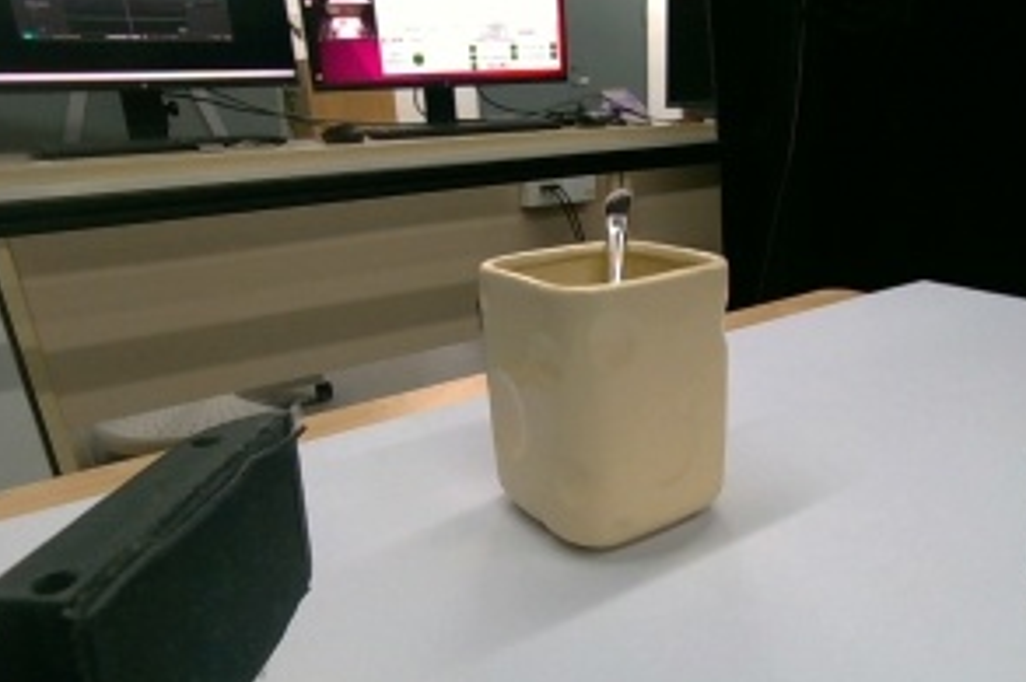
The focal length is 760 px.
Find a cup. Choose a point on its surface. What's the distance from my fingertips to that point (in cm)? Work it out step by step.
Where the fingertips would meet: pixel (655, 435), depth ≈ 11.2 cm
Cup: pixel (607, 389), depth ≈ 27.3 cm
Ahead = object depth - fingertip depth = 27.3 - 11.2 = 16.1 cm
Right of the fingertips ≈ -0.2 cm
Down from the fingertips ≈ -0.7 cm
Total distance = √(ahead² + right² + down²) = √(16.1² + (-0.2)² + (-0.7)²) = 16.1 cm
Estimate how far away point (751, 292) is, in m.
1.64
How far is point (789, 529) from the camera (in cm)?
31.4
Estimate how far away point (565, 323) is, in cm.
26.5
